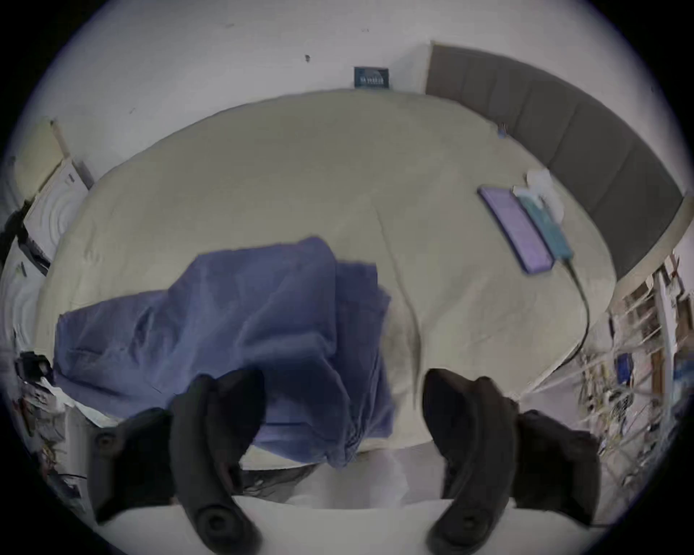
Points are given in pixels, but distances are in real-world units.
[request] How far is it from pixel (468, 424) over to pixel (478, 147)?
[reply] The real-world distance between pixel (468, 424) and pixel (478, 147) is approximately 21.0 inches.
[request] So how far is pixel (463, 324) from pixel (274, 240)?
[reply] In the real scene, pixel (463, 324) and pixel (274, 240) are separated by 8.7 inches, point to point.
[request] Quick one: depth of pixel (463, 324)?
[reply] From the look of it, pixel (463, 324) is 7.0 inches from the camera.
